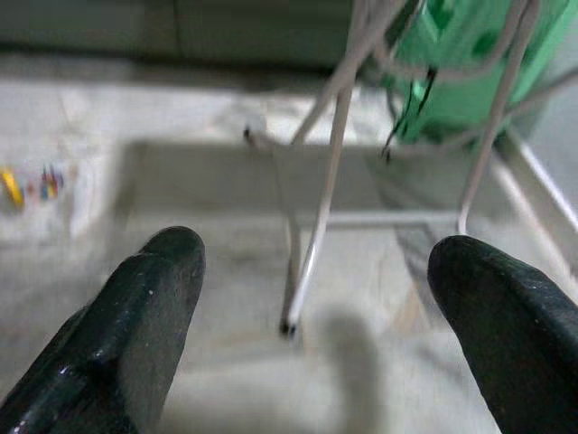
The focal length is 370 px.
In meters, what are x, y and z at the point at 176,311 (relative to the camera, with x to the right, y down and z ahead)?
(-0.025, 0.021, 0.079)

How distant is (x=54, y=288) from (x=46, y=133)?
1.362 ft

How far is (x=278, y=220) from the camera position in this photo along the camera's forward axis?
888 mm

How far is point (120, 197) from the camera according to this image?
0.851 metres

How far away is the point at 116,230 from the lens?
81.0cm

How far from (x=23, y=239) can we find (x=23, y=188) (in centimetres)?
12.7

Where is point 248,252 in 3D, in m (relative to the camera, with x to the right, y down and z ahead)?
(-0.100, 0.082, 0.827)

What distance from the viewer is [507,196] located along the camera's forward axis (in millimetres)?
1103

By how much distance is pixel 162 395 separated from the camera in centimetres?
7.6

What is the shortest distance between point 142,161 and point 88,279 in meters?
0.317

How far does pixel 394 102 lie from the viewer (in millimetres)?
1258

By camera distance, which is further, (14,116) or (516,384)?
(14,116)

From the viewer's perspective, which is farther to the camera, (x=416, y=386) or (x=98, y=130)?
(x=98, y=130)

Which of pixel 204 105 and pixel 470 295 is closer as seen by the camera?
pixel 470 295

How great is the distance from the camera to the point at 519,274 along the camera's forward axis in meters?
0.072

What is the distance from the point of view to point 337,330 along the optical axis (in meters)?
0.760

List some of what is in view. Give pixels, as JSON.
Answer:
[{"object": "green box", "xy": [470, 61]}]

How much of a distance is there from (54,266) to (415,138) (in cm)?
103.8
